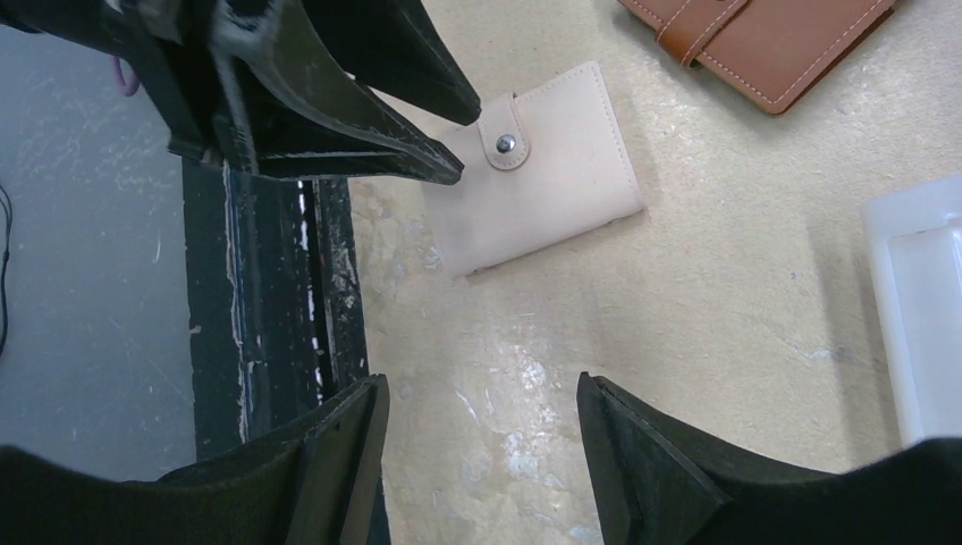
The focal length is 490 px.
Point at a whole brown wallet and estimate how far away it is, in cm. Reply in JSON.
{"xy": [769, 42], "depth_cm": 19.8}
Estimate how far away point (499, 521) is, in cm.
25.3
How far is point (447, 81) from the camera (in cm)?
18.8
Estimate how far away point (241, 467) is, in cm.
7.4
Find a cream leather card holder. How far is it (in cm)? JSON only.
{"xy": [546, 186], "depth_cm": 23.7}
